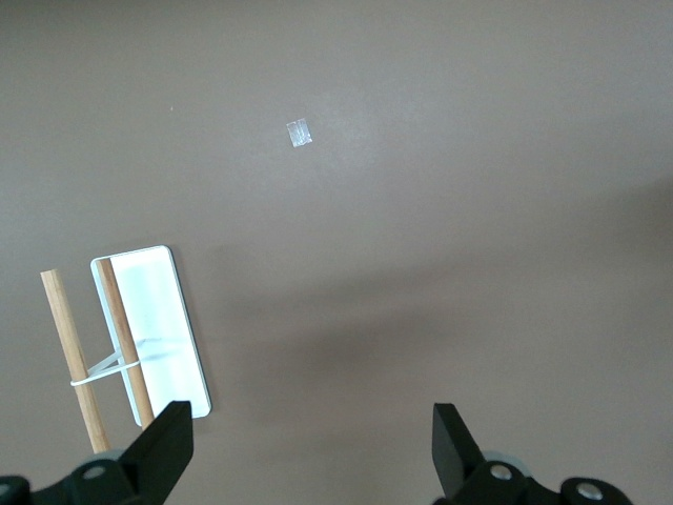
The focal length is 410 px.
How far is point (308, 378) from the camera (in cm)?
55.2
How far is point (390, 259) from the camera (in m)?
0.53
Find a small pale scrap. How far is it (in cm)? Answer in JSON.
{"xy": [298, 128], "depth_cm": 50.5}
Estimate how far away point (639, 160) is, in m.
0.50
